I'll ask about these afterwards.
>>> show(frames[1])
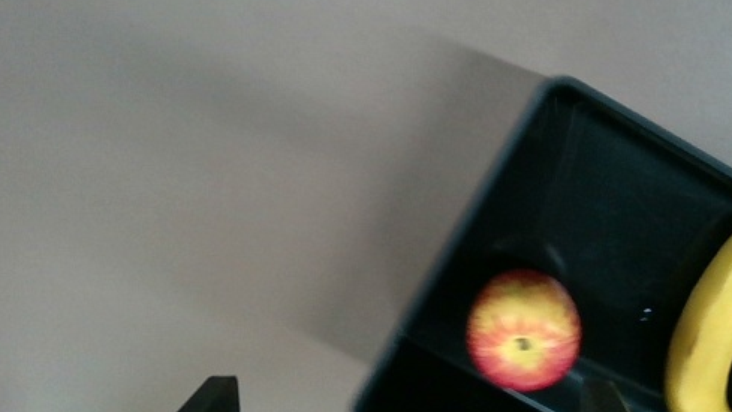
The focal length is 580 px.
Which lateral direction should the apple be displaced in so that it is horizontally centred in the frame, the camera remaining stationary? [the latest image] Left
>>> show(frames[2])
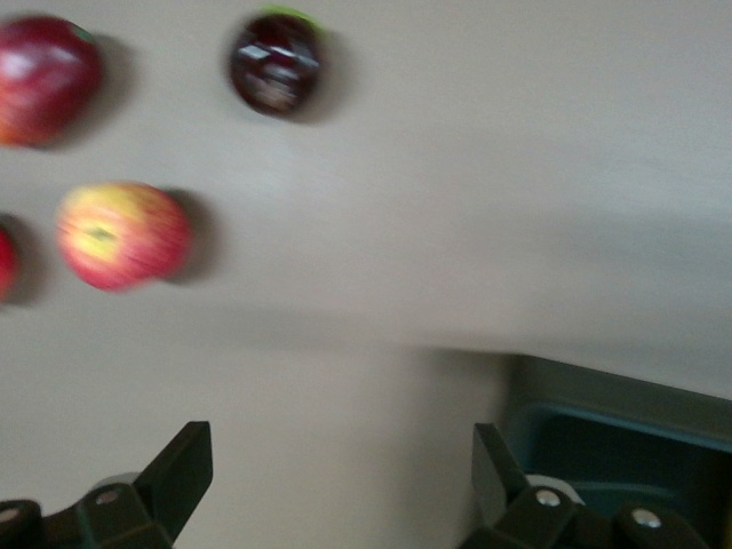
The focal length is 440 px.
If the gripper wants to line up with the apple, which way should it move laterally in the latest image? Left
